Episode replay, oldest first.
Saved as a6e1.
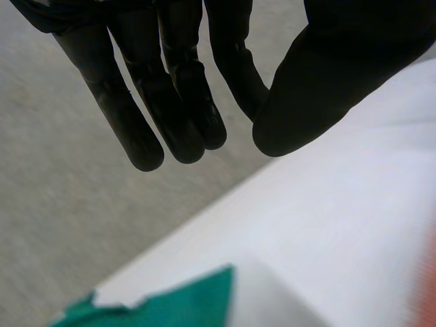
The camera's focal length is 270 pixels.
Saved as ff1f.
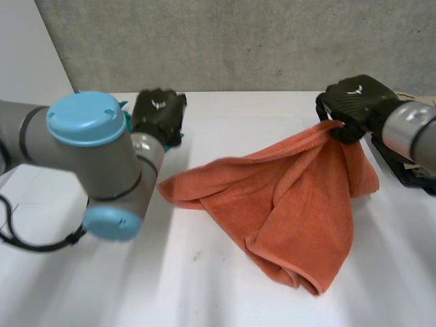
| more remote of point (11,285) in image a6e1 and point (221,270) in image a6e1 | point (11,285) in image a6e1 |
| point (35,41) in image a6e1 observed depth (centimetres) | 51.4 |
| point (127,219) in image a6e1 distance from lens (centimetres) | 58.5 |
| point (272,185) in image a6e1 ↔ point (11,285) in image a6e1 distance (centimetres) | 56.8 |
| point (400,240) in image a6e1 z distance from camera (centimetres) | 26.0 |
